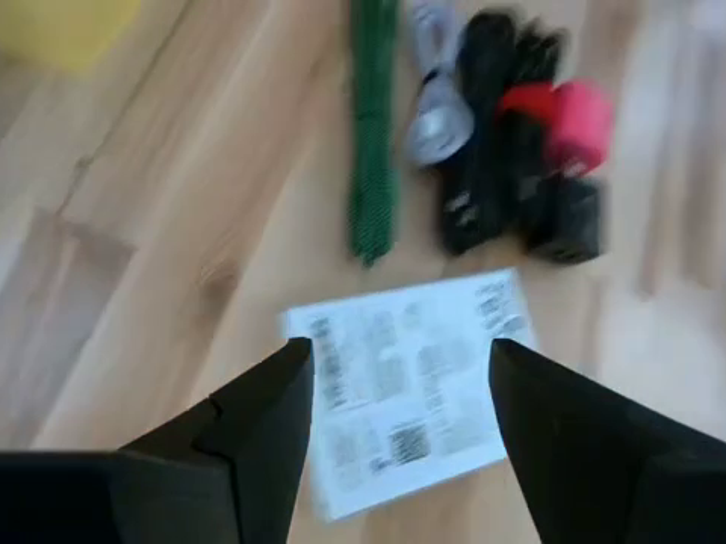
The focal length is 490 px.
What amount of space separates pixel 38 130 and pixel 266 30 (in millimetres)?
116

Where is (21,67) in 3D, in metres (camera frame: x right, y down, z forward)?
(-0.143, -0.086, 0.203)

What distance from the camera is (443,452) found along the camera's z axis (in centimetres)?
20.8

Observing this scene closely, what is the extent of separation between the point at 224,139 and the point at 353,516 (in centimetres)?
17.6

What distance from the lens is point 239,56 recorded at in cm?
23.8

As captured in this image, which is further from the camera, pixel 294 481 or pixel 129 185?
pixel 129 185

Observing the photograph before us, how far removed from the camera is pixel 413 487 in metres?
0.20

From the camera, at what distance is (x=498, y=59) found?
26.8cm

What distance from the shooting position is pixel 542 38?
10.69 inches

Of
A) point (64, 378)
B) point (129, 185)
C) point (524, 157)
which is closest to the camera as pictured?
point (64, 378)

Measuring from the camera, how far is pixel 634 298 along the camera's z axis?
0.29 m

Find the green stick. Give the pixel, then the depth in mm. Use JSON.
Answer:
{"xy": [372, 129], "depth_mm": 236}

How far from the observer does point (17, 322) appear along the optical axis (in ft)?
0.60

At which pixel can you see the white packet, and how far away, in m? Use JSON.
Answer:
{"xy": [410, 386], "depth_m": 0.210}

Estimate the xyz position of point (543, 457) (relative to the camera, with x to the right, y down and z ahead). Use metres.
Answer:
(0.030, 0.031, 0.081)

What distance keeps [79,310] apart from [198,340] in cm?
4.7

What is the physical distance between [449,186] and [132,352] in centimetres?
15.9

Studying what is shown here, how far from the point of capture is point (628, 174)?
31.0 cm

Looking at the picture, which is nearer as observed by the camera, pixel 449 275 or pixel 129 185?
pixel 129 185
